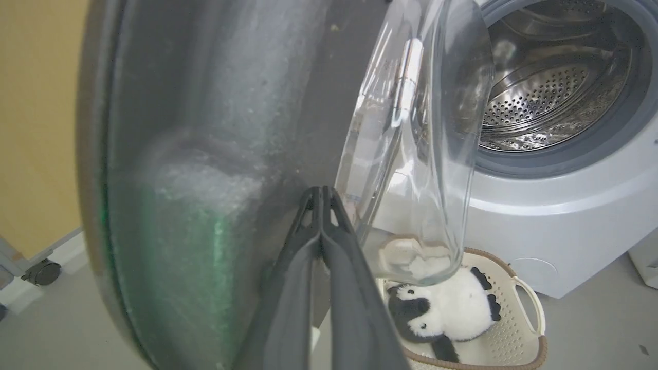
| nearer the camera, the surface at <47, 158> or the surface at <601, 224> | surface at <601, 224> |
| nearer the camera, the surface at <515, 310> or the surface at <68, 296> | surface at <515, 310> |
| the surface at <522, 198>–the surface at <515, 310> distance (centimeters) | 22.7 |
